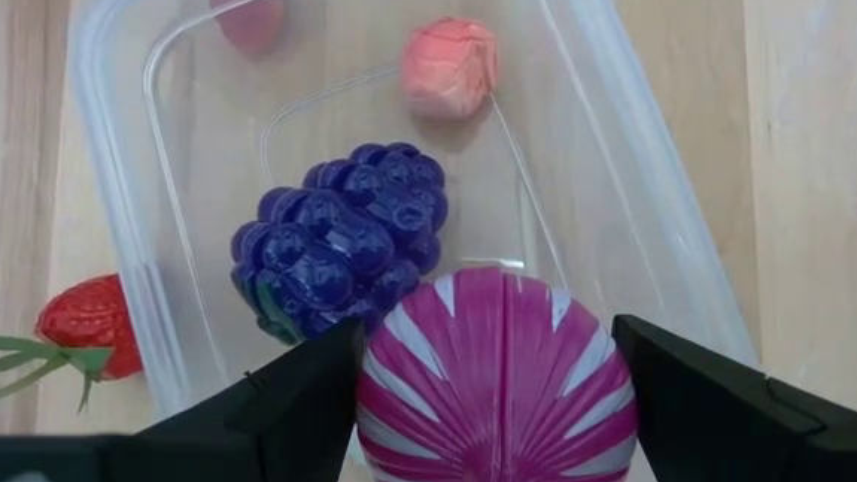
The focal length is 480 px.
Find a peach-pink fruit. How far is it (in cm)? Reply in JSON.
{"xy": [449, 67], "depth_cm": 13.2}
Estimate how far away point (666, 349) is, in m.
0.084
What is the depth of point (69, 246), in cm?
16.3
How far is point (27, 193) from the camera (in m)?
0.165
